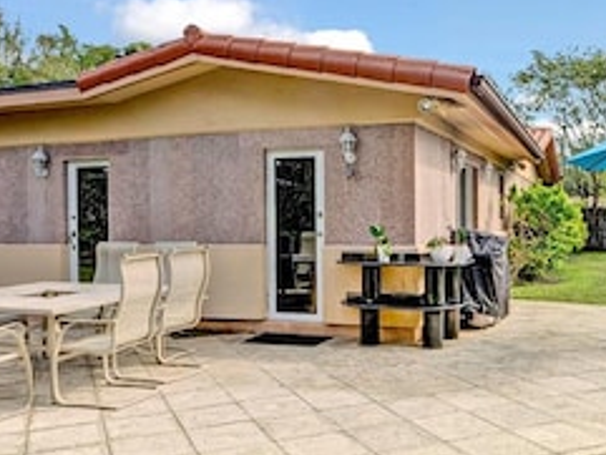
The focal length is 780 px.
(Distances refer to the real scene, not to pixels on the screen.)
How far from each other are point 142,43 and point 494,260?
16834 mm

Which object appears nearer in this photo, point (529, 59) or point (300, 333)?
point (300, 333)

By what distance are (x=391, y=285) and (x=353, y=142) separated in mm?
1662

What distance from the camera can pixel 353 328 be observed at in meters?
9.04

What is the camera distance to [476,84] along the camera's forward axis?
7.71 meters

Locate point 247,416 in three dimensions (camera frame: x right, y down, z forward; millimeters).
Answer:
(-373, 1322, 5482)

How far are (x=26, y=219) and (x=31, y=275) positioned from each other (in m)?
0.77

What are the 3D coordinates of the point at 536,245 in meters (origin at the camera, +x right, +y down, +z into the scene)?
(4.67, 0.35, 15.13)

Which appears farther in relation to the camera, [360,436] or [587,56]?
[587,56]

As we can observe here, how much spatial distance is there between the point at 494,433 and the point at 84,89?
22.4 ft

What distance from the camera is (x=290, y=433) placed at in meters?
5.03

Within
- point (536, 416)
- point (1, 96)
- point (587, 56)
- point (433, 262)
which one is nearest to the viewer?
point (536, 416)

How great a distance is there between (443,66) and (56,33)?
25558 millimetres

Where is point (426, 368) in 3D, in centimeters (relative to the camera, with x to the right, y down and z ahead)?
(112, 126, 690)

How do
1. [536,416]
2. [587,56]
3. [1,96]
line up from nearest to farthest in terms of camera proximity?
1. [536,416]
2. [1,96]
3. [587,56]

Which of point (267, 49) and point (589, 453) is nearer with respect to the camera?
point (589, 453)

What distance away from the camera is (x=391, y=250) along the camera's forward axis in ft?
27.7

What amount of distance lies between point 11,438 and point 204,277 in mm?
2944

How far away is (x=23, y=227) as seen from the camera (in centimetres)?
1109

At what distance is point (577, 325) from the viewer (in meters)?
9.13

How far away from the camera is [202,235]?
971 cm

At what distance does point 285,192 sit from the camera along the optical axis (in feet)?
30.7

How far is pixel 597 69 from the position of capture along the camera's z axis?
27093mm
